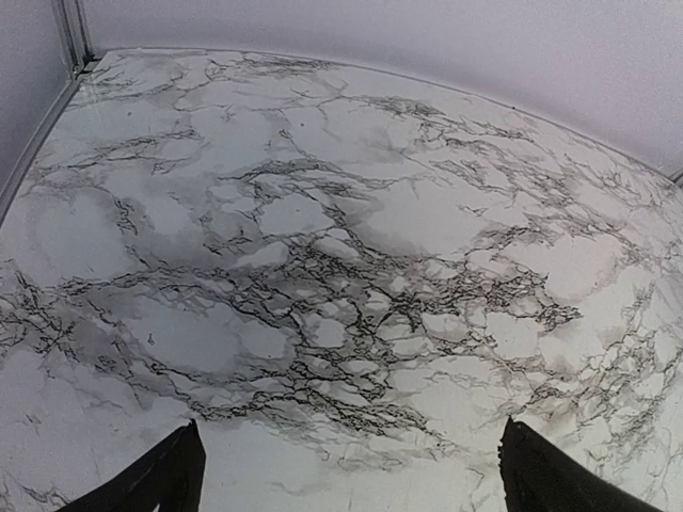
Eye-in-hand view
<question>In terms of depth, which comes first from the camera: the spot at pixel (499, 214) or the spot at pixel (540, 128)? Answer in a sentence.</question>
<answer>Of the two, the spot at pixel (499, 214) and the spot at pixel (540, 128), the one nearest the camera is the spot at pixel (499, 214).</answer>
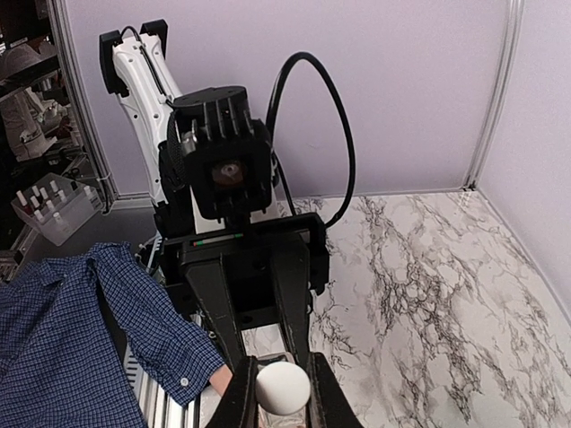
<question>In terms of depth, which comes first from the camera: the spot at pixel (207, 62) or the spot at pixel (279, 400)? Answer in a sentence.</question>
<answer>Of the two, the spot at pixel (207, 62) and the spot at pixel (279, 400), the one nearest the camera is the spot at pixel (279, 400).</answer>
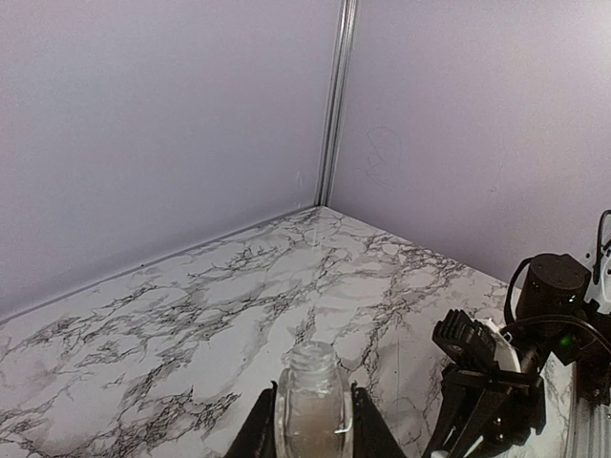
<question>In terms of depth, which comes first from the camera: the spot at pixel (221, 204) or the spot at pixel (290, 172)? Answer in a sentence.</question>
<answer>Of the two, the spot at pixel (221, 204) and the spot at pixel (290, 172), the one nearest the camera is the spot at pixel (221, 204).</answer>
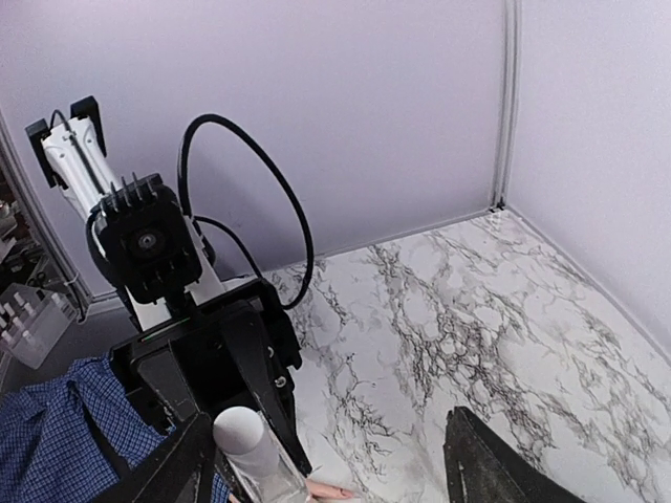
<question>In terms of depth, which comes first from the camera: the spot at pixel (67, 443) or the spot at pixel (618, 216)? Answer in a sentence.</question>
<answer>Of the two, the spot at pixel (67, 443) and the spot at pixel (618, 216), the one nearest the camera is the spot at pixel (67, 443).</answer>
